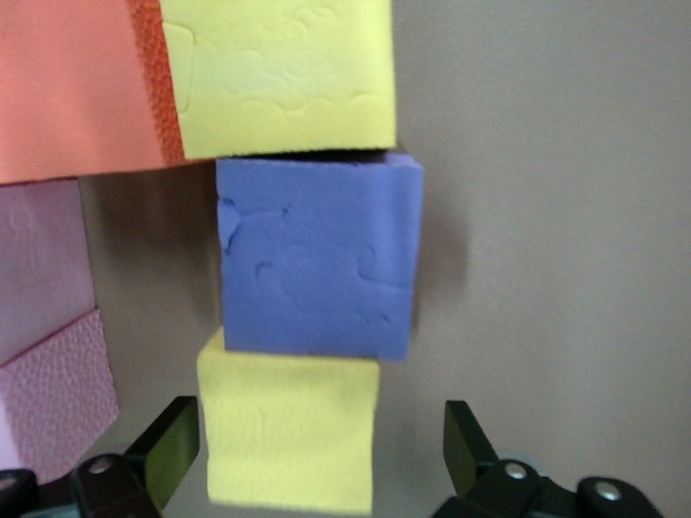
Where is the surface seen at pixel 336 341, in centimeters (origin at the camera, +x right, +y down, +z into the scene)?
(-0.4, 2.4, 13.1)

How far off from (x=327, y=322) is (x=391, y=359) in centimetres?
2.3

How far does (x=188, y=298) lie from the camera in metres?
0.19

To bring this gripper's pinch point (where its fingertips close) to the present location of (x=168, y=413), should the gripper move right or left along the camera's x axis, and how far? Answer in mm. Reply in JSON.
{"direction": "left", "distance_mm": 48}

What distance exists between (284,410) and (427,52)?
0.14 meters

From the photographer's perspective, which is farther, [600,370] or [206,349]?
[600,370]

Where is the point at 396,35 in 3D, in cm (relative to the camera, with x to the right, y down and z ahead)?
(1.8, -8.6, 15.7)

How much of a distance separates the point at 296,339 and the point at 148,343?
0.11m

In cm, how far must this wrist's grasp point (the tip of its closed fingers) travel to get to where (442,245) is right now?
8.7

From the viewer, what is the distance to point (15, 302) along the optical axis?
15.2cm

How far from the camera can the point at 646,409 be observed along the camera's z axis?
194mm

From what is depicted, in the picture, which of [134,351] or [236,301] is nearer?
[236,301]

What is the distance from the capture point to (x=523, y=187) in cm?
17.0

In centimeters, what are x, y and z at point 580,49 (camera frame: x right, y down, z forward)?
(8.6, -8.0, 15.4)

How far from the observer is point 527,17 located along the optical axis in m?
0.15

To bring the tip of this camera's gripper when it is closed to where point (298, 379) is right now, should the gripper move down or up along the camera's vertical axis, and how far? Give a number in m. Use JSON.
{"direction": "up", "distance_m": 0.026}

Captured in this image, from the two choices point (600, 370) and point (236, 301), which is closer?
point (236, 301)

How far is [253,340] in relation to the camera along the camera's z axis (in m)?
0.13

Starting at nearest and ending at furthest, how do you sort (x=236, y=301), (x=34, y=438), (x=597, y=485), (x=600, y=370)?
1. (x=597, y=485)
2. (x=236, y=301)
3. (x=34, y=438)
4. (x=600, y=370)

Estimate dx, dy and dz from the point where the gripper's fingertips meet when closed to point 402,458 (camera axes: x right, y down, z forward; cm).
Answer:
(3.7, 3.6, 4.7)

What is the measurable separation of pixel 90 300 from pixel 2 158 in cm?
8.8

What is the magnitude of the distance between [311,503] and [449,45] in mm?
173

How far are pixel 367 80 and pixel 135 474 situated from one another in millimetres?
118

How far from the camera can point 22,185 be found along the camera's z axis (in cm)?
15.4

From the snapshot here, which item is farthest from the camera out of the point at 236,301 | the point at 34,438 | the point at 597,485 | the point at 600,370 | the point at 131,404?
the point at 131,404

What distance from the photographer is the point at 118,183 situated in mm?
181

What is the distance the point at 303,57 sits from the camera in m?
0.11
